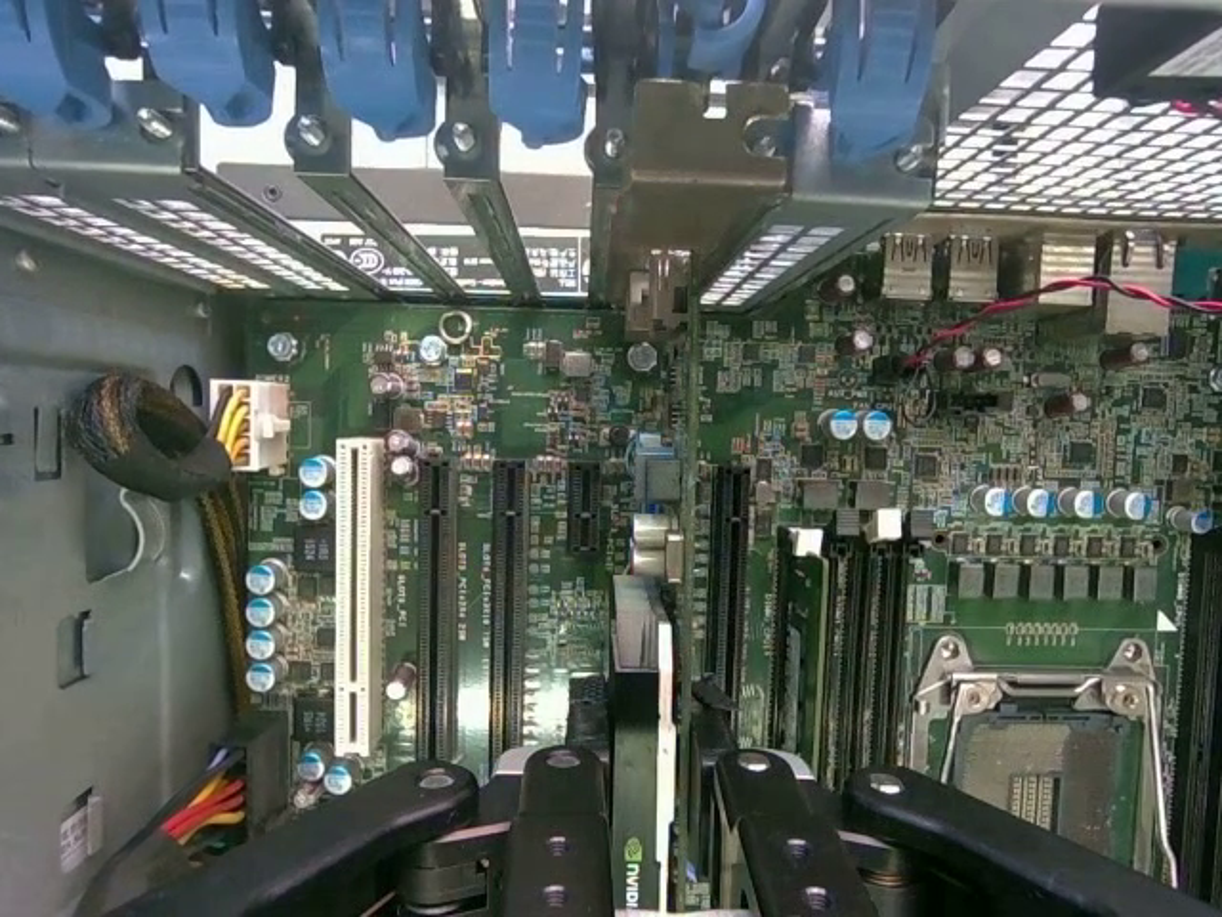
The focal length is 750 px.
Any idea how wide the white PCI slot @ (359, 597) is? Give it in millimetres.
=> About 13 mm.
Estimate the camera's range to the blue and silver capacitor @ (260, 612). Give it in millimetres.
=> Around 205 mm.
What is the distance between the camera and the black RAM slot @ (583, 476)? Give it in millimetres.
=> I'd say 211 mm.
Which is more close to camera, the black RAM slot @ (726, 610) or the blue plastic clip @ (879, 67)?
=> Going with the blue plastic clip.
